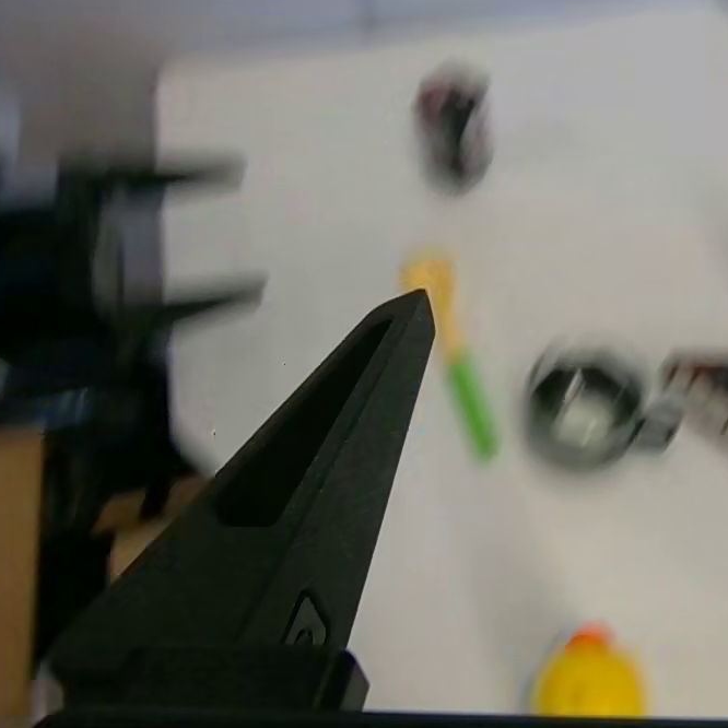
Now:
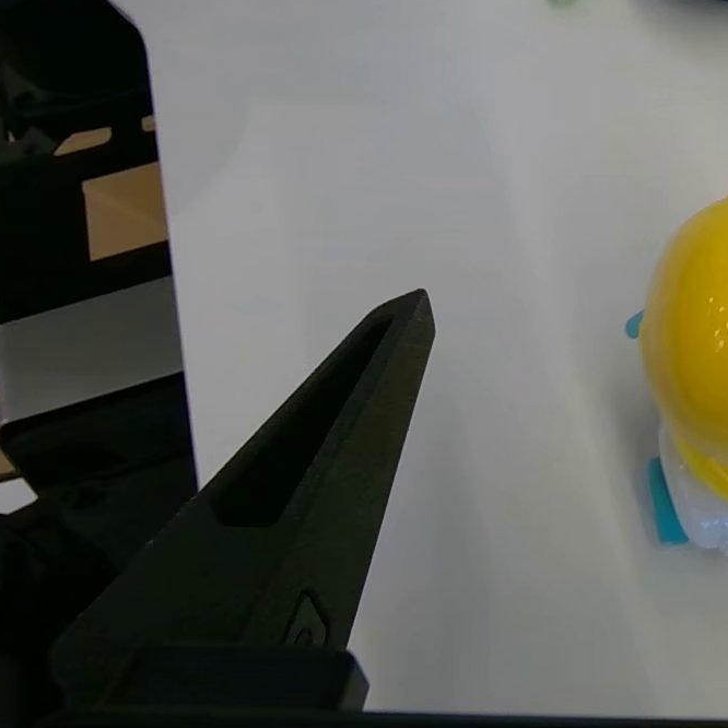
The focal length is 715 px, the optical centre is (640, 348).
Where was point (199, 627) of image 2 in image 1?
on the gripper
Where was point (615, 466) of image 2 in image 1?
out of view
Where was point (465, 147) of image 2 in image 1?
[415, 575]
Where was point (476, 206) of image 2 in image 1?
[421, 616]
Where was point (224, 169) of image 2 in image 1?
hidden
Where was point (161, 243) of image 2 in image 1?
hidden
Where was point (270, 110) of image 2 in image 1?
hidden
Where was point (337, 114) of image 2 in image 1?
hidden
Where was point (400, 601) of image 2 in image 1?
out of view
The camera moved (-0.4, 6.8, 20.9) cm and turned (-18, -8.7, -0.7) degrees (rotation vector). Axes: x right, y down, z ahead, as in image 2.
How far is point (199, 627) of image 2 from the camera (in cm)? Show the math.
Same point in image 1: it moves with the camera, so can't triangulate
Estimated depth ≈ 6.6 cm
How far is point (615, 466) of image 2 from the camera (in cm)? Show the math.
Same point in image 1: out of view, so can't triangulate
Estimated depth ≈ 23.1 cm
